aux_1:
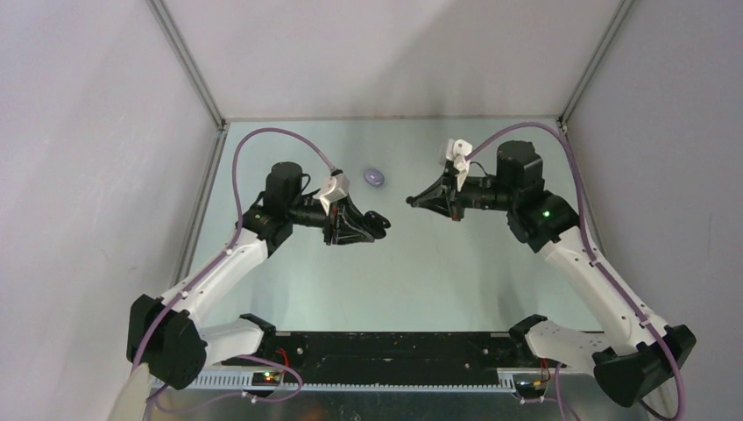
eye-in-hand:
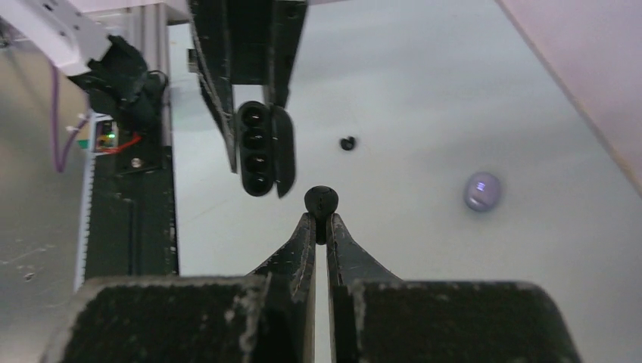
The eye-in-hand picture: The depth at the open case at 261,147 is 22.4 centimeters.
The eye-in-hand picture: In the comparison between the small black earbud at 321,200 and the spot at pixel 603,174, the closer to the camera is the small black earbud at 321,200.
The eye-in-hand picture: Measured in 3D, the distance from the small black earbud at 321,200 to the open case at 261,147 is 9.6 centimeters.
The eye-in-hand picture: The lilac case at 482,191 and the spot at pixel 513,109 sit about 20.8 centimeters from each other.
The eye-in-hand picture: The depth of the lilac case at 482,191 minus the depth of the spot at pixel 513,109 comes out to -10.3 centimeters.
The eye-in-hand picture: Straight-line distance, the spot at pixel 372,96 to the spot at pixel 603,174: 40.0 centimeters.
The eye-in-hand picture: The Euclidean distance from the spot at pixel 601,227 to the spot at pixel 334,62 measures 51.4 centimeters.
